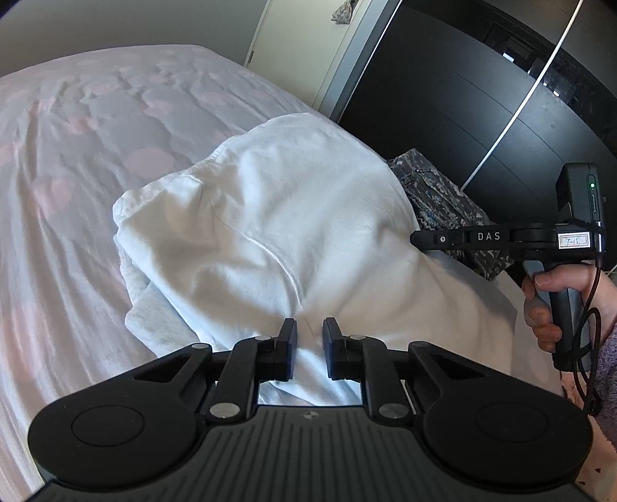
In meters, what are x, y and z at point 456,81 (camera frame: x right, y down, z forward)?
(0.804, -0.960, 1.203)

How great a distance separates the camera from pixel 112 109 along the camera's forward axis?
390mm

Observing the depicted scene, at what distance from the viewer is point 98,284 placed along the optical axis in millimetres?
213

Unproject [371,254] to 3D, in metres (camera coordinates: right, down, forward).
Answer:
(0.046, -0.003, 0.206)

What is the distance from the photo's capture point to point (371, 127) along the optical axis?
168.3 centimetres

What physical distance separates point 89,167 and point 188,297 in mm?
303

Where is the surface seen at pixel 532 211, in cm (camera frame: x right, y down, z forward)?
(122.4, -25.5, 120.9)

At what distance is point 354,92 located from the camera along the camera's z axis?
164.7 centimetres

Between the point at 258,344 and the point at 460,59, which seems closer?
the point at 258,344

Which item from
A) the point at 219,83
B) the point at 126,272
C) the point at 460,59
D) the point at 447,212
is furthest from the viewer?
the point at 460,59

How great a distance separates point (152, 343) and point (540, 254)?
0.289m

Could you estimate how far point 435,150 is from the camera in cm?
147.8

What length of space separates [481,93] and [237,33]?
1.753m

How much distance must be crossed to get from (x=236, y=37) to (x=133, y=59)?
151.7 centimetres

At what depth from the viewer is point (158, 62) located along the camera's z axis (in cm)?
63.5

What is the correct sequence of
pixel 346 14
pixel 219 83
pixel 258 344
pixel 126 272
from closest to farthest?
pixel 258 344
pixel 126 272
pixel 219 83
pixel 346 14

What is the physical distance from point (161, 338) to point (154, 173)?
271 mm

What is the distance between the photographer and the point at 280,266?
0.178m

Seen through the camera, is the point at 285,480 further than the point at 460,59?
No

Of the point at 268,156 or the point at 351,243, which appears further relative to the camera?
the point at 268,156

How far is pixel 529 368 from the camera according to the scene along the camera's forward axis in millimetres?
357

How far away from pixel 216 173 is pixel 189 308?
121mm

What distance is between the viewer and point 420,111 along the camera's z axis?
4.692ft
